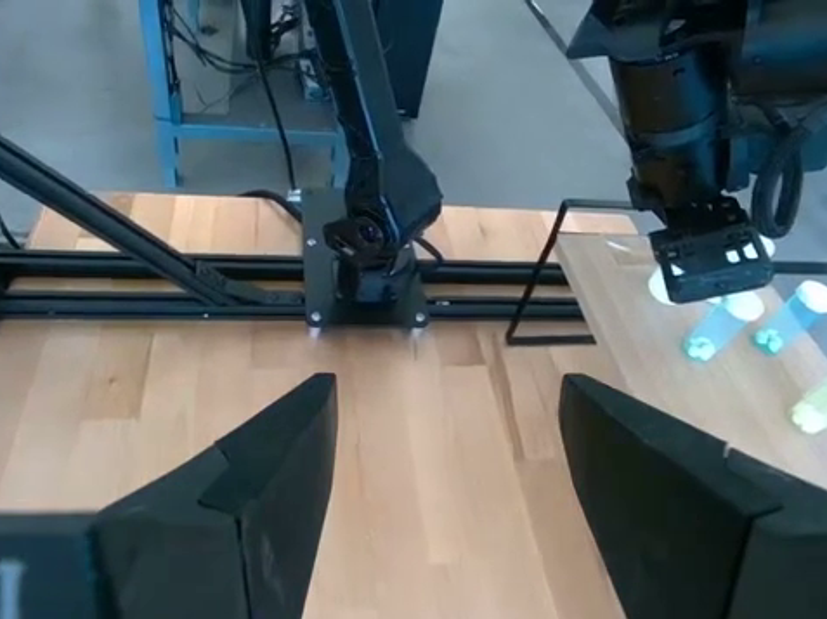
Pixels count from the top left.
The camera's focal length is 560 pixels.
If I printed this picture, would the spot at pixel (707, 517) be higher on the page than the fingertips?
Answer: no
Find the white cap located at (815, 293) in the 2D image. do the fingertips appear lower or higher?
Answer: lower
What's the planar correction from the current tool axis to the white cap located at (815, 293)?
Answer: 31 cm right, then 8 cm down
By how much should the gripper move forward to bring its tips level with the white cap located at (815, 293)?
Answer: 29 cm
